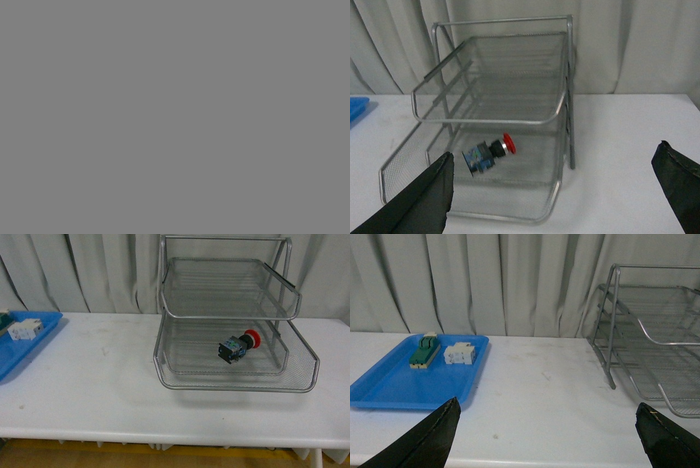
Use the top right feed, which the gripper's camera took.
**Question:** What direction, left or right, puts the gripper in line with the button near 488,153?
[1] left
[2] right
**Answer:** 1

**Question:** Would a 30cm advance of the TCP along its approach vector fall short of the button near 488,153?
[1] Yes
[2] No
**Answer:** 2

